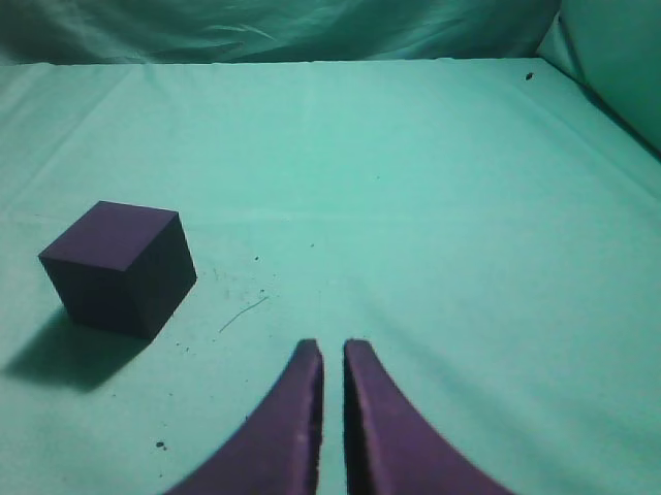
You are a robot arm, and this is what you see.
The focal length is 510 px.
> What's the depth of the point at <156, 262> in this frame (metres)?
Roughly 0.287 meters.
> What's the depth of the point at <197, 383> in this frame (metres)?
Roughly 0.271 meters.
> What's the depth of the point at <399, 352> in this frame (metres)?
Roughly 0.282 meters.
> What's the depth of the point at <12, 385> in this frame (metres)?
Roughly 0.274 meters.
> What's the depth of the point at <305, 190> in this frame (metres)?
Roughly 0.418 meters.
> What's the depth of the point at <82, 382> in this frame (metres)?
Roughly 0.274 meters.
> What distance is the point at <435, 229> from the camera at (metres)?
The point at <435, 229> sits about 0.370 meters away.
> The point at <435, 229> to the point at <305, 190>, how far (metres)?
0.114 meters or so.
